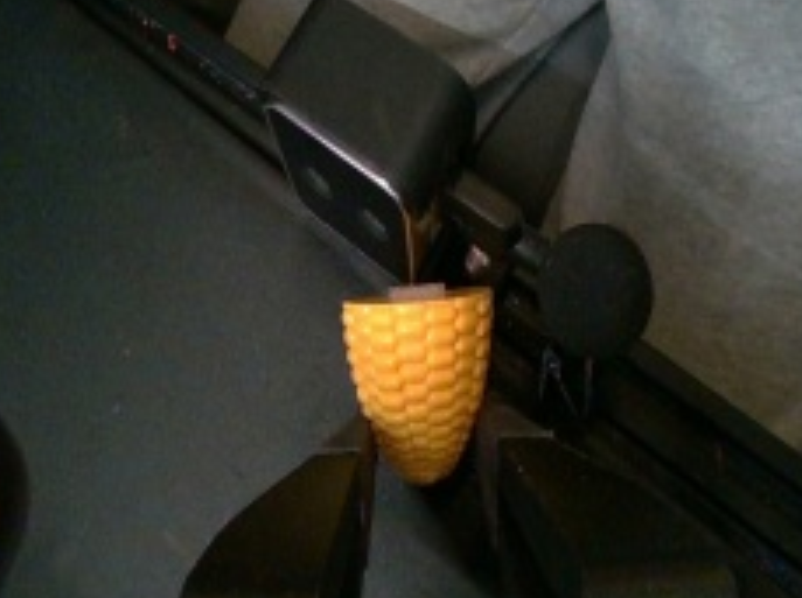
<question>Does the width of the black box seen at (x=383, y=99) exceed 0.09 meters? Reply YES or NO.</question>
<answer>NO</answer>
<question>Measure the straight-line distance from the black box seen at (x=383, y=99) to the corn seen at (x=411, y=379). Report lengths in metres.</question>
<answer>0.047 meters</answer>
